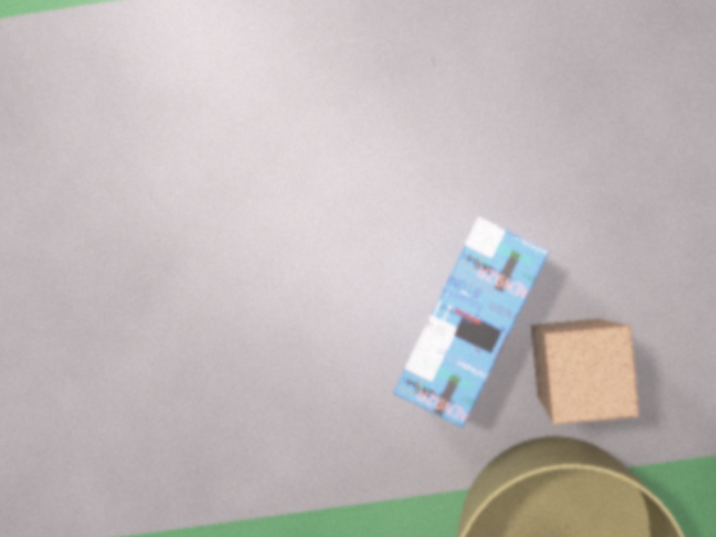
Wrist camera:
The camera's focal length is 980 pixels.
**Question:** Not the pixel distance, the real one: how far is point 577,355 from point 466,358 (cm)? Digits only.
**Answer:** 6.5

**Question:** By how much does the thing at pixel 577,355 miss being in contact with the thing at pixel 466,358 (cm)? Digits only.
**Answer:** 1.0

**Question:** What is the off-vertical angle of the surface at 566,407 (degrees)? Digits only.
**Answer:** 90

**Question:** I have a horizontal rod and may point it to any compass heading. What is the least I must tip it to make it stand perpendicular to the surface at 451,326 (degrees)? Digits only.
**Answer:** 90

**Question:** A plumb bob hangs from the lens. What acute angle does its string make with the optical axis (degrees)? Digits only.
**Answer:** 7

